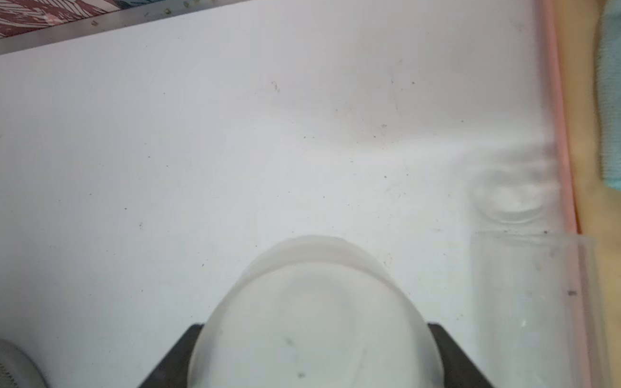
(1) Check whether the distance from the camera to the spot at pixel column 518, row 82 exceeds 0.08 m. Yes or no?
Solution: Yes
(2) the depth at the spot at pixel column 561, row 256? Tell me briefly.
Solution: Around 0.192 m.
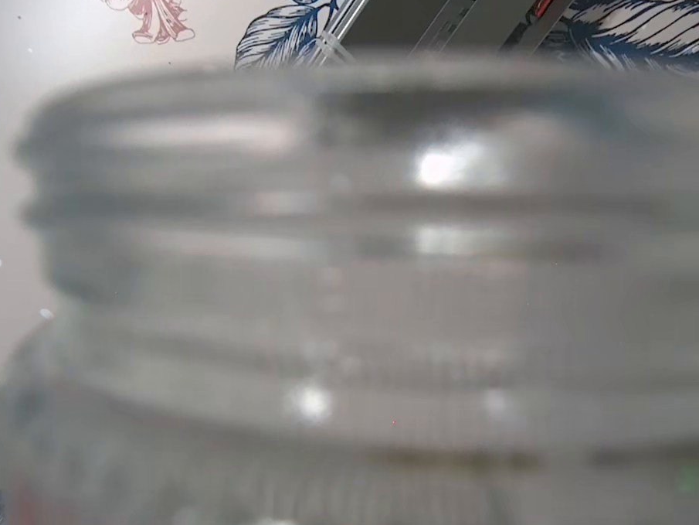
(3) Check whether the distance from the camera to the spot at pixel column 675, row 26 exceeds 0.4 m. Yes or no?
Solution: Yes
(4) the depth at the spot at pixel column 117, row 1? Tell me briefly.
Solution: Around 0.469 m.
